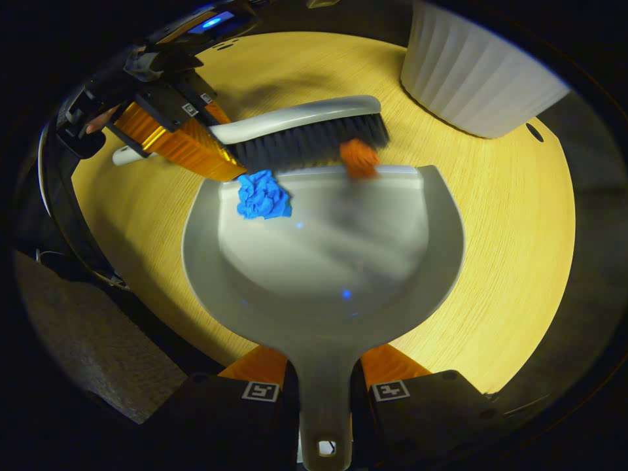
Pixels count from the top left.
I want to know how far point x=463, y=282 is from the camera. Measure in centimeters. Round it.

about 16 cm

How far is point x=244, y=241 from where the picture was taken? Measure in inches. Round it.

about 7 in

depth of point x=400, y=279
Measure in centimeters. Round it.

about 15 cm

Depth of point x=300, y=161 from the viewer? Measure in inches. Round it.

about 6 in

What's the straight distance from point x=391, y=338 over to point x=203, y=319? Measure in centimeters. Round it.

about 18 cm

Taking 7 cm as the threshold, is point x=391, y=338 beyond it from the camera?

yes

